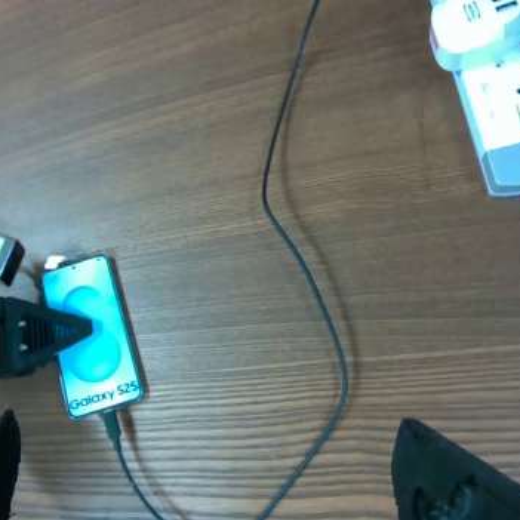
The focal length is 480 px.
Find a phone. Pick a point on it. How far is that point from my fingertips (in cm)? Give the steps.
Where the fingertips would meet: pixel (204, 442), depth ≈ 9.5 cm
Phone: pixel (100, 375), depth ≈ 44.1 cm
Forward = object depth − fingertip depth = 44.1 − 9.5 = 34.6 cm
Right of the fingertips ≈ -9.7 cm
Down from the fingertips ≈ 6.6 cm
Straight-line distance = √(forward² + right² + down²) = √(34.6² + (-9.7)² + 6.6²) = 36.5 cm
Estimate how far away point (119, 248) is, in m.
0.479
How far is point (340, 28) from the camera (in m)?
0.441
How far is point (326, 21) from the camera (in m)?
0.447
